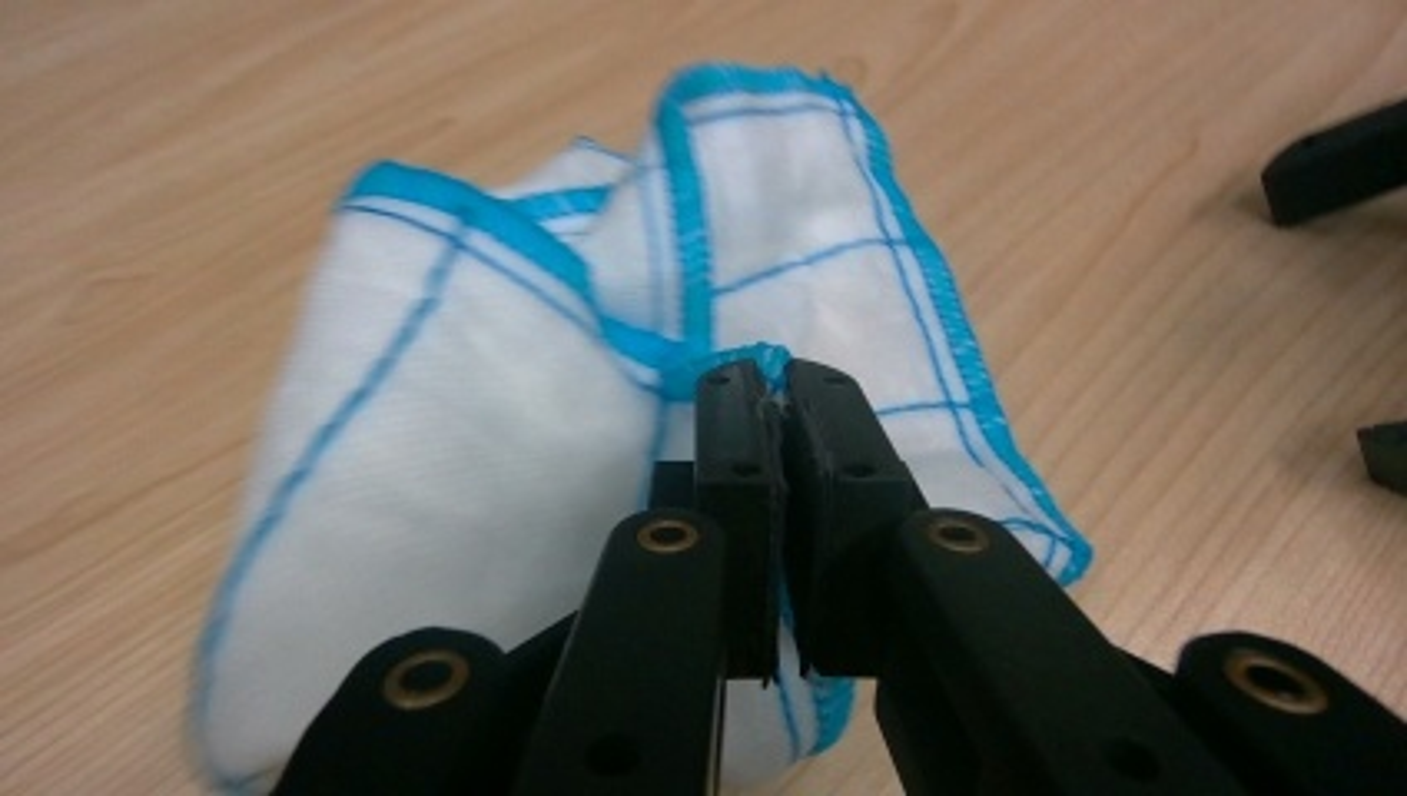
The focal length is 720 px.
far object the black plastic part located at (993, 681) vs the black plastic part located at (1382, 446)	The black plastic part located at (1382, 446)
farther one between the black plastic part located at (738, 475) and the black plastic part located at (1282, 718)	The black plastic part located at (738, 475)
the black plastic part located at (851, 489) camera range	93 millimeters
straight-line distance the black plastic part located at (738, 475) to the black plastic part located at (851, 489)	15 millimeters
